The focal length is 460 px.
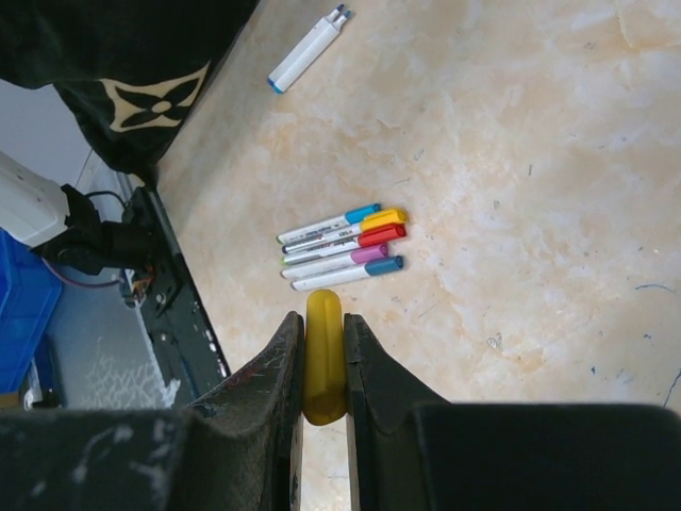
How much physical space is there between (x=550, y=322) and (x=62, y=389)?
2.783 ft

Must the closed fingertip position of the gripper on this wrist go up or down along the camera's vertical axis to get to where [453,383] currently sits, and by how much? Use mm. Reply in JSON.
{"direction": "down", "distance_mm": 71}

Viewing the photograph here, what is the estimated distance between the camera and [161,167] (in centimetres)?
65.2

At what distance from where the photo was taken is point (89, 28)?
463 millimetres

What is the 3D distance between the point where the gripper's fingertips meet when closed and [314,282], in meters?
0.270

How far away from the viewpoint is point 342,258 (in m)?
0.397

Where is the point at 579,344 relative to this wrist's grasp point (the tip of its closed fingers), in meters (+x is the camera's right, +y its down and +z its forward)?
(0.149, 0.033, 0.129)

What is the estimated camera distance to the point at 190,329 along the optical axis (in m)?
0.562

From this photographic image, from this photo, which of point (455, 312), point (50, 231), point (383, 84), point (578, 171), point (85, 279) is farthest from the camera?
point (85, 279)

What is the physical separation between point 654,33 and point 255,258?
38.0cm

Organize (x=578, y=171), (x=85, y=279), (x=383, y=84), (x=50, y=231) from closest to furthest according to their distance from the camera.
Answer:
1. (x=578, y=171)
2. (x=383, y=84)
3. (x=50, y=231)
4. (x=85, y=279)

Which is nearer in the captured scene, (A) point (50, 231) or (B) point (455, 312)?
(B) point (455, 312)

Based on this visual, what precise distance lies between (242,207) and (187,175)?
13.5 cm

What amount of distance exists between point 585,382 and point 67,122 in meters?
0.847

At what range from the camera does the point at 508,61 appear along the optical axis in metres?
0.322

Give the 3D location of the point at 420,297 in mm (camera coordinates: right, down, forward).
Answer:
(62, 32, 354)

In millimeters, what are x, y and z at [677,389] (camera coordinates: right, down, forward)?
(181, 72, 243)

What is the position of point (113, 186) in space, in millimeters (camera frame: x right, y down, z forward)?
(-368, -111, 745)

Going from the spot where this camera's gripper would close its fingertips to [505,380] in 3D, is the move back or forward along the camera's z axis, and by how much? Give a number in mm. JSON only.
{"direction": "forward", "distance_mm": 156}

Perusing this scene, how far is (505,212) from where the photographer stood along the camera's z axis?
0.314 meters

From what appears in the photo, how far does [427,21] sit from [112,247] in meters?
0.447

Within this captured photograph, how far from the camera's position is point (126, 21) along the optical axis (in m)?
0.465

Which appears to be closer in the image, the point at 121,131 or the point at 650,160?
the point at 650,160

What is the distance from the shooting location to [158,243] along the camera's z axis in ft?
2.035

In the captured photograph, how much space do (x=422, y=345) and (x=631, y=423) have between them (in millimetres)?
322

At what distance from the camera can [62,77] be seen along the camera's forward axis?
0.506 m

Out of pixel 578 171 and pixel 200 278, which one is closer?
pixel 578 171
